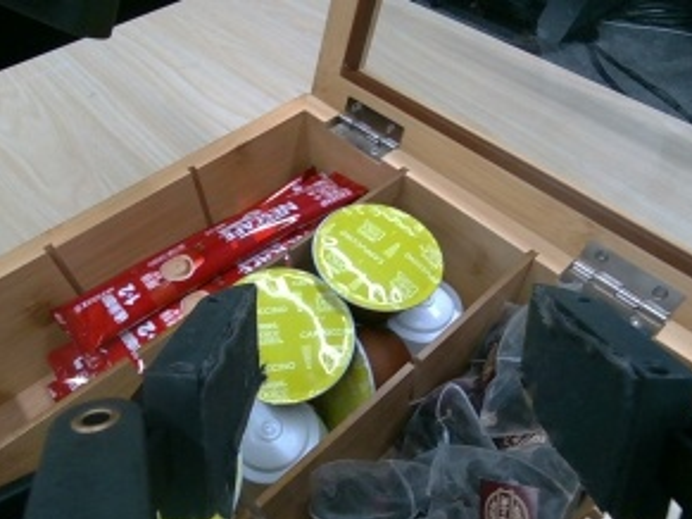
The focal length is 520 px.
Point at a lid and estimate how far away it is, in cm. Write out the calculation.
Position in the image: (376, 253)
Edges: (315, 258), (441, 258)
Span in pixels = 441 - 315 = 126 px
True span ~ 5.2 cm
Distance from the camera = focal length * true span / span in pixels = 520 * 5.2 / 126 = 21.5 cm
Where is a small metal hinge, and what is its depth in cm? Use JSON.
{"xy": [612, 279], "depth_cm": 19.7}
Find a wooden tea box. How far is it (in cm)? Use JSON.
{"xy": [545, 172], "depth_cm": 21.1}
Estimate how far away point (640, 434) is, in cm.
6.4
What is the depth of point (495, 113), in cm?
38.6
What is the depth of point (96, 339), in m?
0.208
